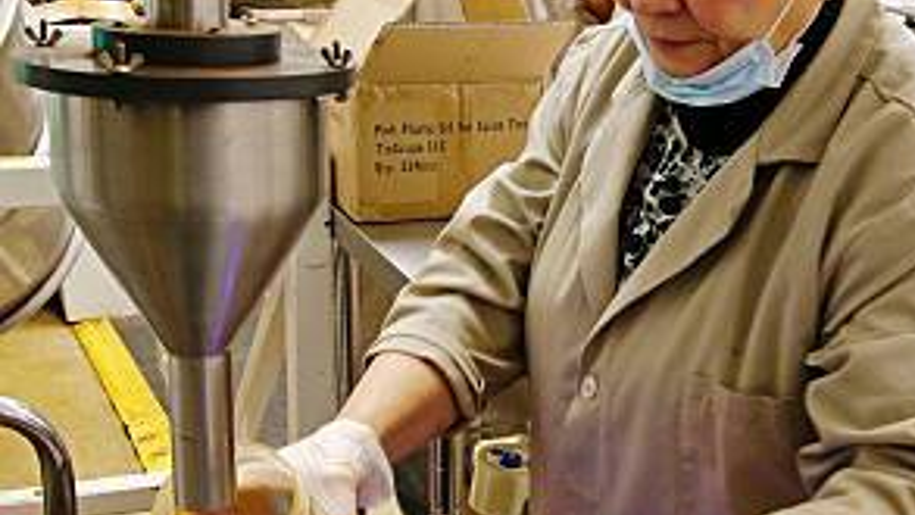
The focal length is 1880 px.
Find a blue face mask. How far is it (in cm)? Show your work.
Position in the image: (726, 73)
Edge pixels: (651, 88), (797, 42)
Span in the image = √((797 − 651)² + (88 − 42)²) = 153 px
Physical span ≈ 11.9 cm
Distance = focal length × physical span / span in the image = 1880 × 11.9 / 153 = 146.2 cm
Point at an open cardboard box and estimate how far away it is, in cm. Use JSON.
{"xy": [432, 98], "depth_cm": 244.6}
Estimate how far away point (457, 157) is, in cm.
250.2
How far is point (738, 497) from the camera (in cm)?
146.4
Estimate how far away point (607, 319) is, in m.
1.503
